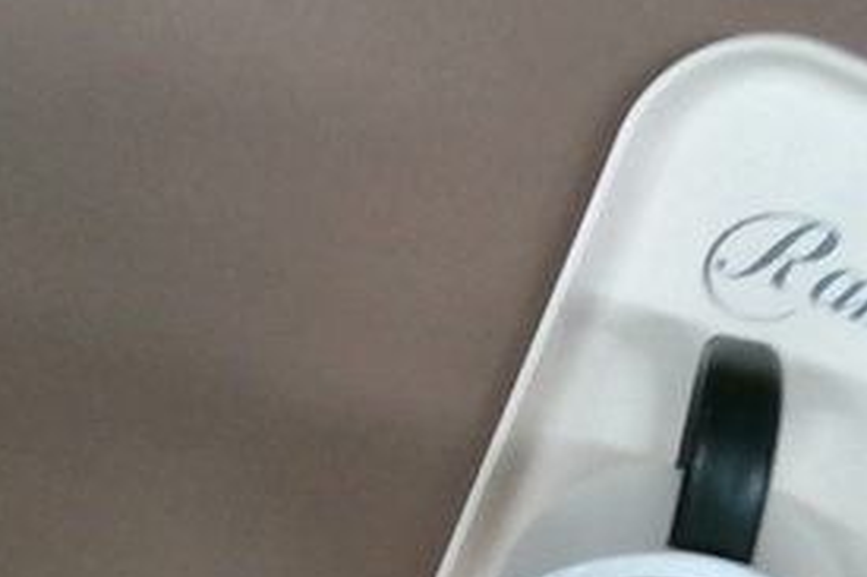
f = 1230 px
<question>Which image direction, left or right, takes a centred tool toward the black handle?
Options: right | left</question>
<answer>right</answer>
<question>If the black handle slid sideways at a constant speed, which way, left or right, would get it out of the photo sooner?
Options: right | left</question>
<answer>right</answer>
